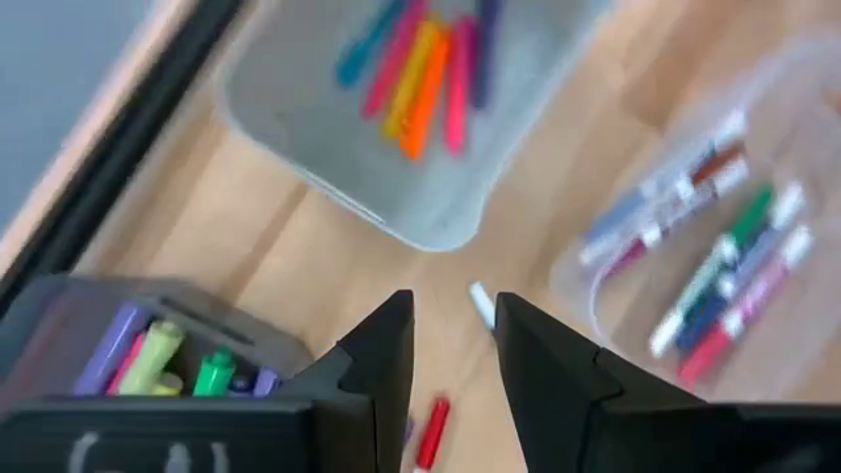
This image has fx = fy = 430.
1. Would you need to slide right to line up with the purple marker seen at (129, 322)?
nope
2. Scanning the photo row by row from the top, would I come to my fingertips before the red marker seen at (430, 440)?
Yep.
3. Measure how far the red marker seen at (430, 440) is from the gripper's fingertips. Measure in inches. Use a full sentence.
From the fingertips, the distance to the red marker seen at (430, 440) comes to 7.7 inches.
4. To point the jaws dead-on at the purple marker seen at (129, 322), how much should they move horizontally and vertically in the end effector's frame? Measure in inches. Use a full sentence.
To line the gripper up with the purple marker seen at (129, 322) in its own frame, it should move 6.6 inches left and 2.4 inches down.
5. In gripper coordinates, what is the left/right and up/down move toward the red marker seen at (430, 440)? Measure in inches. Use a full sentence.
The alignment correction needed for the red marker seen at (430, 440) in gripper coordinates is 0.3 inches left and 6.2 inches down.
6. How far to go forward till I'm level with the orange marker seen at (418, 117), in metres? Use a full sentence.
The fingertips would draw level with the orange marker seen at (418, 117) after a forward move of 0.175 metres.
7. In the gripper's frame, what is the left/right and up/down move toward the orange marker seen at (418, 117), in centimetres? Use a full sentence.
The alignment correction needed for the orange marker seen at (418, 117) in the gripper's own frame is 1.4 centimetres left and 3.8 centimetres up.
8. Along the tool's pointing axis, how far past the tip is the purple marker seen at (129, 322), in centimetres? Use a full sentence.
In the gripper's forward direction, the gap from the tips to the purple marker seen at (129, 322) measures 9.9 centimetres.
